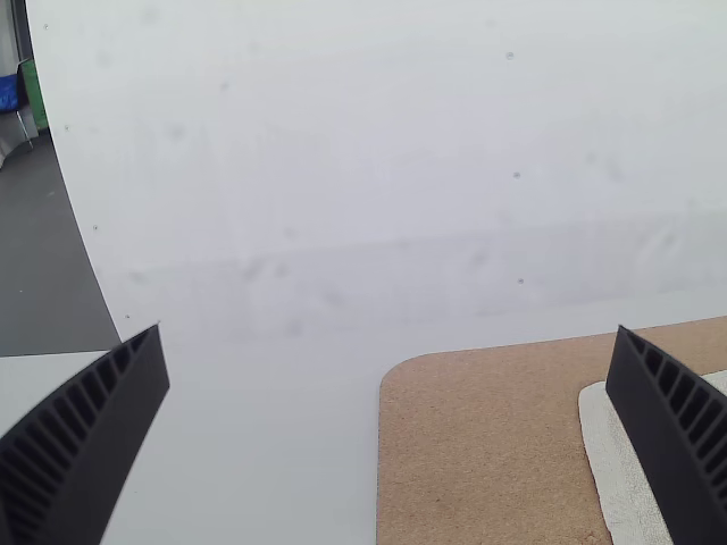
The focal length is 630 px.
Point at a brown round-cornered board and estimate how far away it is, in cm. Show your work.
Pixel: (489, 444)
Endpoints: (379, 439), (581, 439)
Span in pixels = 581 - 379 = 202 px
True span: about 13.2 cm
Depth = focal length * true span / span in pixels = 630 * 13.2 / 202 = 41.2 cm
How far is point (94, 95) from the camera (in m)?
0.660
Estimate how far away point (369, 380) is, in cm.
45.9
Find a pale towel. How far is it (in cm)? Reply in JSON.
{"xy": [619, 483], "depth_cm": 33.9}
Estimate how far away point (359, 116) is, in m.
0.690
